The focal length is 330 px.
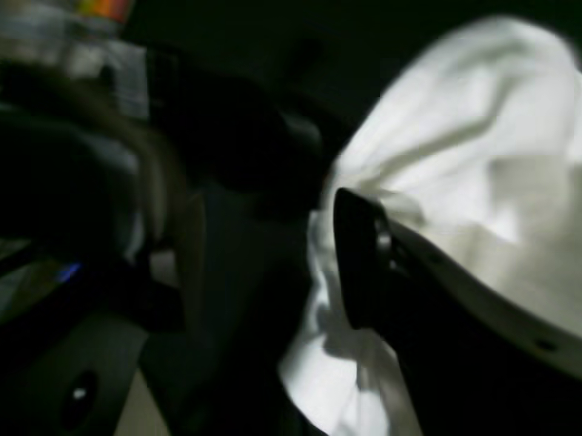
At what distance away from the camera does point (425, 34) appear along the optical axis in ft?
0.761

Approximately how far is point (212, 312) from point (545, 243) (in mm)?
234

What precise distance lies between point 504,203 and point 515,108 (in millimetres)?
54

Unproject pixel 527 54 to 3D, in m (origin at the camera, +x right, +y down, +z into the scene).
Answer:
(0.130, -0.091, 0.194)

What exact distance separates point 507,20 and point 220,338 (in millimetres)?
297

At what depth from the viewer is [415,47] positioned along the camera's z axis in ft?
0.766

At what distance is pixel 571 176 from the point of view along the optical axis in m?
0.165

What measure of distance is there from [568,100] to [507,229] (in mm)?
77

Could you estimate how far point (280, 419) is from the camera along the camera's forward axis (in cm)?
23.4

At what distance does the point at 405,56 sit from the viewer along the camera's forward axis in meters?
0.236

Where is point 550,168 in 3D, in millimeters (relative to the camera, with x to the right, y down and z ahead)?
(119, -23, 162)

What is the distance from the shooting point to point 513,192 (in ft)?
0.539

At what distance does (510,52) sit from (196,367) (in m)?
0.316

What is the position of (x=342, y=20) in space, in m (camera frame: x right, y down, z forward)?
(0.040, -0.158, 0.269)

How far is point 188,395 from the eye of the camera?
28.1 centimetres

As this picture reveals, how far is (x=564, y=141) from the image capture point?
17.1 centimetres

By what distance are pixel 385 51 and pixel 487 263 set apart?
0.165 metres

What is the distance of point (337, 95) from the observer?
0.259 meters
